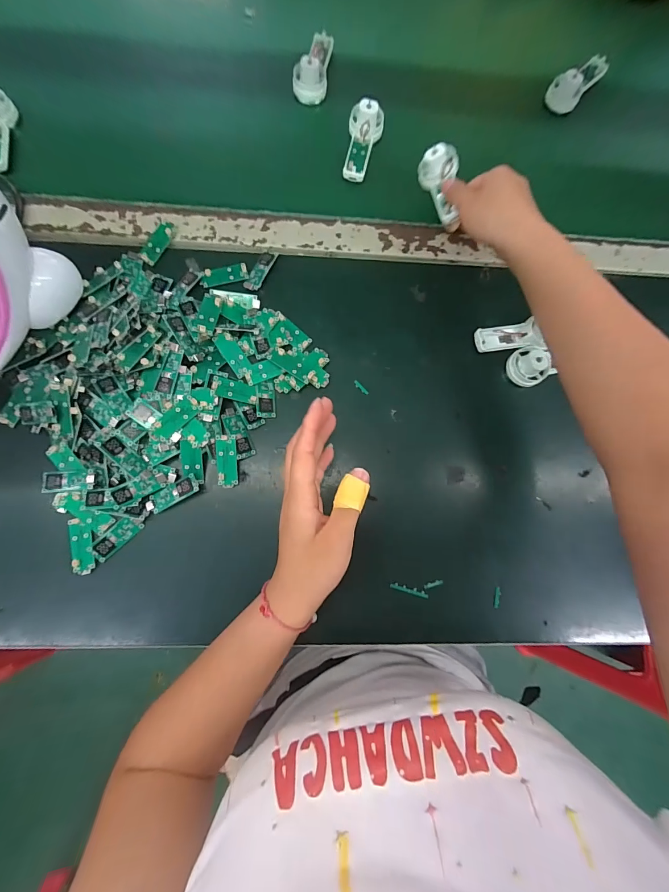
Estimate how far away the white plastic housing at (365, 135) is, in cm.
39.5
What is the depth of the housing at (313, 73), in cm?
40.9
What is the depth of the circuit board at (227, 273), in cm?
36.9
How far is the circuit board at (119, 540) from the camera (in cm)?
32.1
